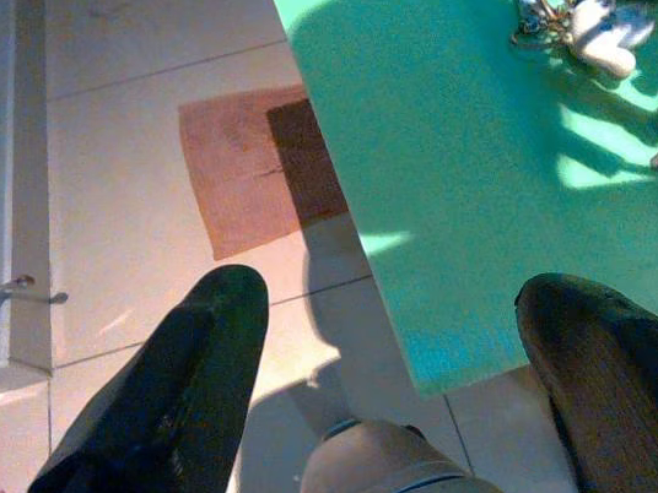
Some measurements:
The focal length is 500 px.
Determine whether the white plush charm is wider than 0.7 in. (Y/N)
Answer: Y
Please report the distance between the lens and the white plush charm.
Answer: About 9.6 in.
